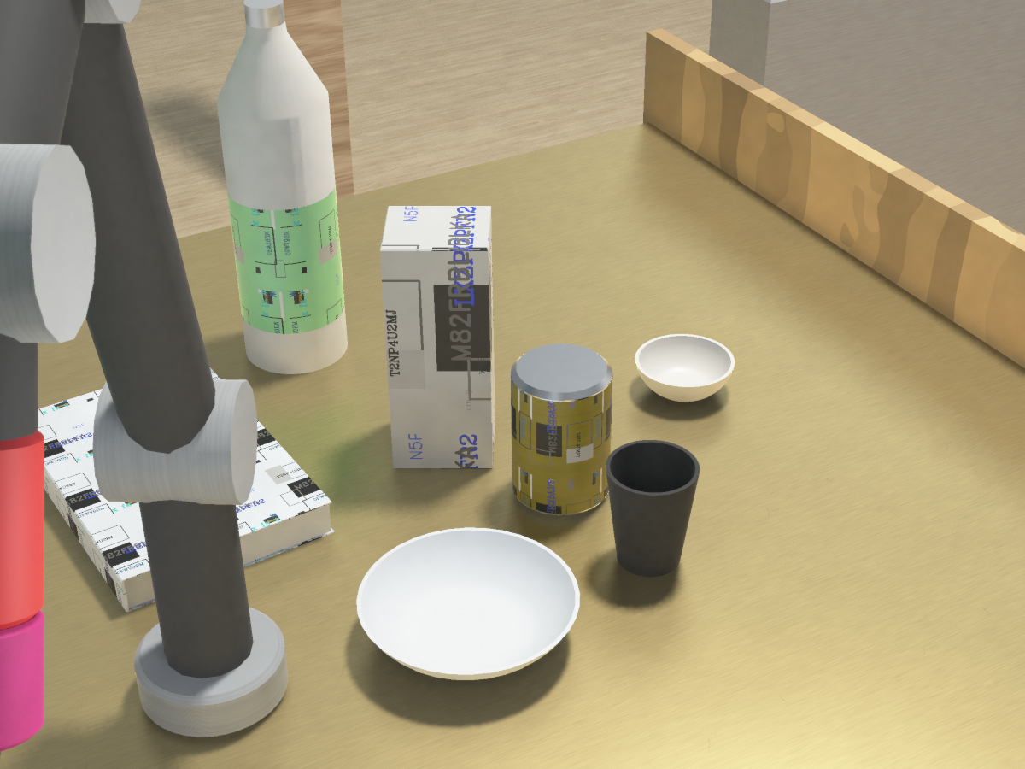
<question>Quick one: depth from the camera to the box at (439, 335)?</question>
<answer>around 3.9 feet</answer>
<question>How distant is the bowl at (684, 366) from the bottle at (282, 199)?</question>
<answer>around 1.2 feet</answer>
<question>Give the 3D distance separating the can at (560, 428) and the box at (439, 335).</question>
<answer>around 0.4 feet</answer>
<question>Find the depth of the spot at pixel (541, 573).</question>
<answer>around 3.7 feet</answer>
